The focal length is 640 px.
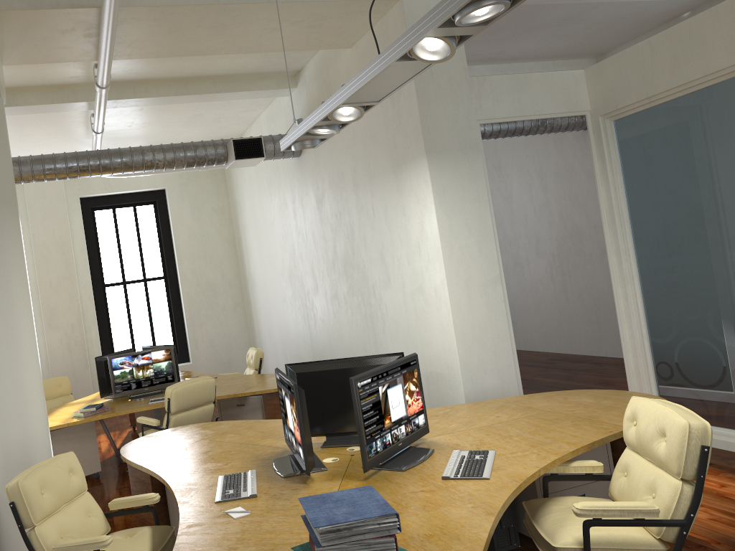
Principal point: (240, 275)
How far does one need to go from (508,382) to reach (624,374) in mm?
4014

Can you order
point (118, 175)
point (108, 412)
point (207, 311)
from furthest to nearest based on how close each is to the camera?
point (207, 311) > point (118, 175) > point (108, 412)

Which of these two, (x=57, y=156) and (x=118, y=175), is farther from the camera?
(x=118, y=175)

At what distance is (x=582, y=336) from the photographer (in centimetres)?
1026

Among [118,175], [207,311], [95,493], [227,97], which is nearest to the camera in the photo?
[95,493]

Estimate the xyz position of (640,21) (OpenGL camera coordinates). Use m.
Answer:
(5.01, 3.18, -7.97)

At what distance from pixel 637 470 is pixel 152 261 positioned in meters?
17.5

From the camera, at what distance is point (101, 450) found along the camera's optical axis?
851cm

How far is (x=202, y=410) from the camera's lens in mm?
6558

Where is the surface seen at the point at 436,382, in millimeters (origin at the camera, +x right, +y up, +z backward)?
(1796, -975, -5820)

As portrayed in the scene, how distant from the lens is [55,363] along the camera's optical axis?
433 inches

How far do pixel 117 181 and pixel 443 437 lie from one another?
8.90m

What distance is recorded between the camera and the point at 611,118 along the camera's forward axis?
580cm

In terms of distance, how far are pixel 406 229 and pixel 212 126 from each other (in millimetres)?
4821

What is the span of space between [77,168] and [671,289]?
615 cm

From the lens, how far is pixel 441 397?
579 cm

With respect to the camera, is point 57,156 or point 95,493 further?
point 57,156

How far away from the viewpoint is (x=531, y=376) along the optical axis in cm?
921

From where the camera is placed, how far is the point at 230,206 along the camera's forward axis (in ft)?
39.9

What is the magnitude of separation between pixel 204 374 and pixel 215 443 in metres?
4.26

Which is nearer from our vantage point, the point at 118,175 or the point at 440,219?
the point at 440,219

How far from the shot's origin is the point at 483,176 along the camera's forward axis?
18.4 feet

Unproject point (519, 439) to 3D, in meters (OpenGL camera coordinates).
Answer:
(1.63, -0.96, -3.72)
